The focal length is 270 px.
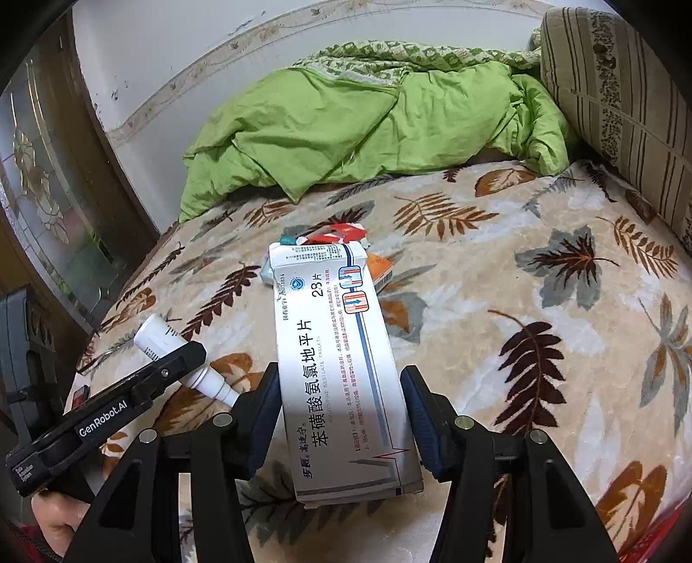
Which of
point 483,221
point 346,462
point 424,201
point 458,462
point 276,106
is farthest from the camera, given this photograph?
point 276,106

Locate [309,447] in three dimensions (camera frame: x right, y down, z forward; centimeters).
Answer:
(-1.2, 5.7, 9.0)

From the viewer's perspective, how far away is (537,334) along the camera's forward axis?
0.18 meters

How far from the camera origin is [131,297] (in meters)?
0.49

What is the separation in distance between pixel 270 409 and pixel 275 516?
125 millimetres

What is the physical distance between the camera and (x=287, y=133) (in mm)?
474

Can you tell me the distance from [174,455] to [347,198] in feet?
1.59

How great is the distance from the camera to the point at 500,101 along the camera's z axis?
1.234 ft

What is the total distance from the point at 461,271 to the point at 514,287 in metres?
0.06

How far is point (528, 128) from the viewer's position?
40.2 cm

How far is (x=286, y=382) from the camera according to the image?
0.345 ft

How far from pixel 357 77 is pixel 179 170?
0.85 metres

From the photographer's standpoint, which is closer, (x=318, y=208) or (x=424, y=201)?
(x=424, y=201)

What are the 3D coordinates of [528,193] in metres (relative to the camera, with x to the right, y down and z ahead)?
(0.313, -0.177, 0.338)

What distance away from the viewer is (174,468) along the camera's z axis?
2.39 inches

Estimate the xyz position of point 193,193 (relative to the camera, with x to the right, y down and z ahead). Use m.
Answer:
(-0.434, -0.309, 0.652)

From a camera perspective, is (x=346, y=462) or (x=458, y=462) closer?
(x=458, y=462)

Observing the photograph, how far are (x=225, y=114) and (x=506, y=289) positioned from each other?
2.411ft

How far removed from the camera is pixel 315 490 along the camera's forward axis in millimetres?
82

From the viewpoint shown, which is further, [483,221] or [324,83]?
[324,83]

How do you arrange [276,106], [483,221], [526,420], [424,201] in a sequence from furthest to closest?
1. [276,106]
2. [424,201]
3. [483,221]
4. [526,420]

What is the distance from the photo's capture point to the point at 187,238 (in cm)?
61.2

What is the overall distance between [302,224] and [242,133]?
308 millimetres
